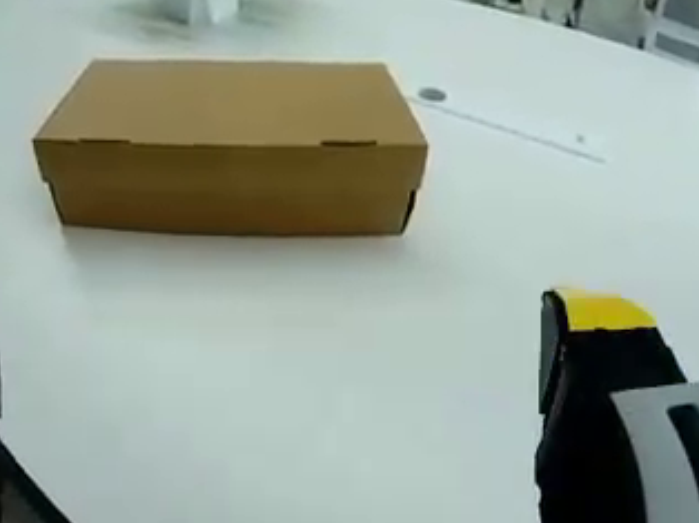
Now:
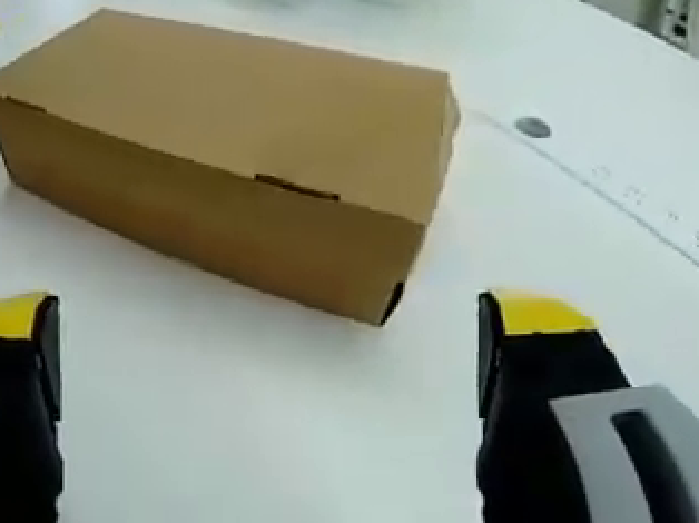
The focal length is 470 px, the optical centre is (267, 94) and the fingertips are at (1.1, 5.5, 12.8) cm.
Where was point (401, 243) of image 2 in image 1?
[415, 164]
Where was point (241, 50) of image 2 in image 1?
[228, 71]
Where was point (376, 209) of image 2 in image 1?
[399, 144]
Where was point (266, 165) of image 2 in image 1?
[315, 136]
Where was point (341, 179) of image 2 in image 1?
[369, 134]
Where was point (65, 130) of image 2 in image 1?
[139, 153]
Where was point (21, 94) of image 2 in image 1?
[90, 135]
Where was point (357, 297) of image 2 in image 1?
[381, 215]
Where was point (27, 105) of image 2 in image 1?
[106, 142]
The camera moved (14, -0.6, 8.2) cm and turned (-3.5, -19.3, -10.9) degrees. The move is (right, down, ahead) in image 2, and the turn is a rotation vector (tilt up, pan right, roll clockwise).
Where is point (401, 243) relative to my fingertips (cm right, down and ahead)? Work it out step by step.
In image 1: (415, 164)
Lens distortion: small
With the camera's turn undone = (415, 164) rotated by (3.5, 19.3, 10.9) degrees = (597, 193)
Parallax in x = 597 - 401 = 196 px
Pixels from centre = 597 - 267 = 330 px
Depth = (focal length × move right - pixels from centre × move ahead) / parallax = (470 × 14 - 330 × 8.2) / 196 = (6580 - 2706) / 196 = 3874 / 196 = 19.8 cm
Right of the camera ≈ 6.0 cm
Down from the camera ≈ 6.7 cm
Offset = (right, down, depth) - fingertips = (6.0, 6.7, 19.8) - (1.1, 5.5, 12.8) = (4.9, 1.2, 7.0) cm
Would the fingertips close on that exact spot? no
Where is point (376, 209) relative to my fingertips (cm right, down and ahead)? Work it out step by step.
In image 1: (399, 144)
Lens distortion: small
With the camera's turn undone = (399, 144) rotated by (3.5, 19.3, 10.9) degrees = (581, 166)
Parallax in x = 581 - 376 = 205 px
Pixels from centre = 581 - 267 = 314 px
Depth = (focal length × move right - pixels from centre × move ahead) / parallax = (470 × 14 - 314 × 8.2) / 205 = (6580 - 2574.8) / 205 = 4005.2 / 205 = 19.5 cm
Right of the camera ≈ 4.7 cm
Down from the camera ≈ 5.0 cm
Offset = (right, down, depth) - fingertips = (4.7, 5.0, 19.5) - (1.1, 5.5, 12.8) = (3.6, -0.5, 6.7) cm
Would the fingertips close on that exact spot? no
